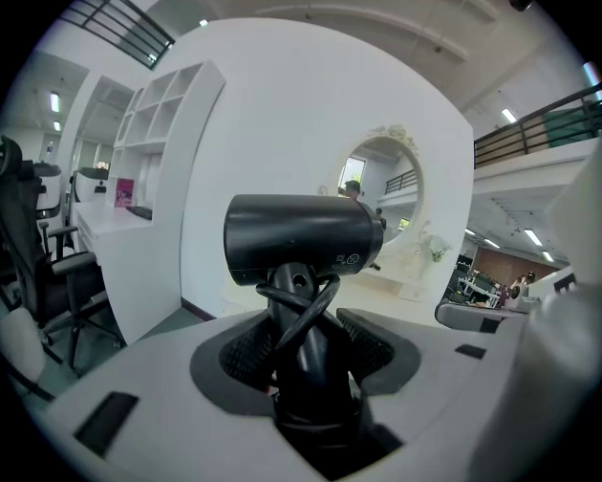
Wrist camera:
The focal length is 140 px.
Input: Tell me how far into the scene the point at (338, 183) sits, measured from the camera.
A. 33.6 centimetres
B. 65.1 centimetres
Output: B. 65.1 centimetres
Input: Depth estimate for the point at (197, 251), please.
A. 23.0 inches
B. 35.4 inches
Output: B. 35.4 inches
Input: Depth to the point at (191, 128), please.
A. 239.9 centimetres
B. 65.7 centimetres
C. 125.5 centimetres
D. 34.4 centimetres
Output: B. 65.7 centimetres
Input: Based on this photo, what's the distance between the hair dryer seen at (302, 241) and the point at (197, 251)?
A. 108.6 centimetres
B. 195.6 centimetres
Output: A. 108.6 centimetres
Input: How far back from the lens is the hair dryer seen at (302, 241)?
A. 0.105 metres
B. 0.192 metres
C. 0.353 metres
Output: A. 0.105 metres
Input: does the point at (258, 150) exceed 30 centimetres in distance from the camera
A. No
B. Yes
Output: B. Yes
